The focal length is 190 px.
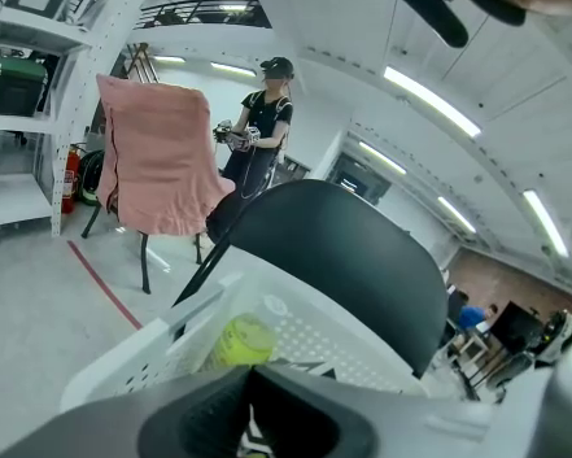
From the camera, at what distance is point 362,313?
1.007 ft

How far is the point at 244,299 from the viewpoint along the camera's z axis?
25.0 cm

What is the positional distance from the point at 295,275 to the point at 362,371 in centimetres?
18.1

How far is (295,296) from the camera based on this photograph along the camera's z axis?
252mm

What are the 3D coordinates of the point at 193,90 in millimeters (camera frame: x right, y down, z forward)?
(-241, -413, 481)

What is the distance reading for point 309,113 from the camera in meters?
3.86

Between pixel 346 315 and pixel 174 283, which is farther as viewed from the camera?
pixel 174 283

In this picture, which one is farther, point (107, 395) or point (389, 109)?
point (389, 109)

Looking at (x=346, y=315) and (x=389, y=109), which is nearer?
(x=346, y=315)

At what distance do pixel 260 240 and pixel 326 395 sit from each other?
26.1 centimetres

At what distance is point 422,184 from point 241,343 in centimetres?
584.5

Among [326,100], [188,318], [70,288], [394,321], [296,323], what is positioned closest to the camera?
[188,318]

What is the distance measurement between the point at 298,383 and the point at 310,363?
232 mm

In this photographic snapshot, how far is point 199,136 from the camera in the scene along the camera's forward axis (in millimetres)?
599

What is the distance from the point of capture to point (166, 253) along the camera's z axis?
3.724ft

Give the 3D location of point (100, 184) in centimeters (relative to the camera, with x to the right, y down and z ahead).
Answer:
(-85.5, -25.7, 68.5)

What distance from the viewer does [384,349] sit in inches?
11.85

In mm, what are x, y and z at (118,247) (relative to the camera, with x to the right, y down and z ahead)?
(-977, 69, 894)

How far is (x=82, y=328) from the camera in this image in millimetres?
409

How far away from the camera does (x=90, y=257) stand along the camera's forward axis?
0.70m

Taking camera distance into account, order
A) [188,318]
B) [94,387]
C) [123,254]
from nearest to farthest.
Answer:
[94,387], [188,318], [123,254]

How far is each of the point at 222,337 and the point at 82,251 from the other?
1.11m

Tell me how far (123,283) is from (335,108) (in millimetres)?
4472
